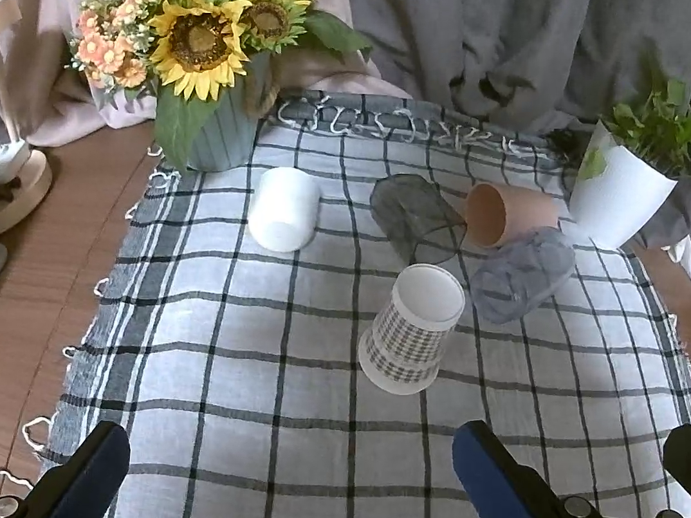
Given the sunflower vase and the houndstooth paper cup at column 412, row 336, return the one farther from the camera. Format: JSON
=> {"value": "sunflower vase"}
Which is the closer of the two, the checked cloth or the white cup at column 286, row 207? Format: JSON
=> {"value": "checked cloth"}
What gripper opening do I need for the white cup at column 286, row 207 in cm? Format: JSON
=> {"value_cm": 6.6}
